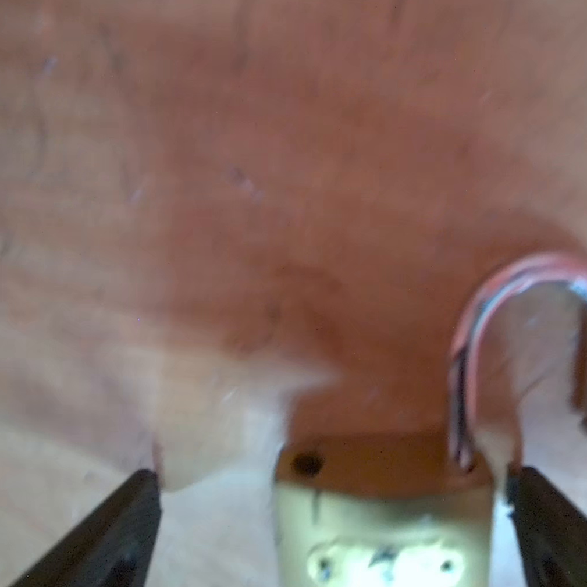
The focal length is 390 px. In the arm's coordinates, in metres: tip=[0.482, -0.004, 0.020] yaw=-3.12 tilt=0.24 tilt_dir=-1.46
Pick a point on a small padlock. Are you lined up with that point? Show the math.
Small padlock: pixel (383, 505)
Going straight down, the gripper lands at: (329, 491)
Offset right in the picture ≈ 0.011 m
Offset up in the picture ≈ 0.010 m (as if seen from straight overhead; perspective puts the point's pixel below the landing spot)
Picture right, in the arm's axes = (cos(yaw), sin(yaw)) = (cos(-3.12), sin(-3.12)) = (-1.000, -0.022)
Picture up, in the arm's axes = (-sin(yaw), cos(yaw)) = (0.022, -1.000)
Move = offset right × picture right + offset up × picture up = 0.011 × (-1.000, -0.022) + 0.010 × (0.022, -1.000) = (-0.011, -0.010) m
Target = tip + move = (0.482, -0.004) + (-0.011, -0.010) = (0.471, -0.014) m
Distance to move = √((-0.011)² + (-0.010)²) = 0.015 m
Lined up (within 0.02 m)? 0.015 < 0.02, so yes
